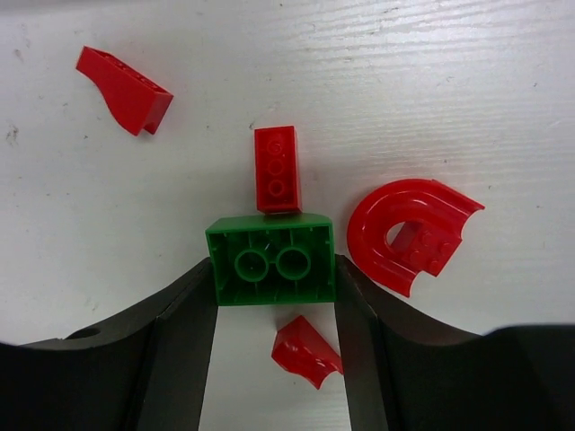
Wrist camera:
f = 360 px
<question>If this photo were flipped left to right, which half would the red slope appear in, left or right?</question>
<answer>Right</answer>
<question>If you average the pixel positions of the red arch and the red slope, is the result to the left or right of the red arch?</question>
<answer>Left</answer>
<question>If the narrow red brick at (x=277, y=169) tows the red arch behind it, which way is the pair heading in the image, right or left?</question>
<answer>Left</answer>
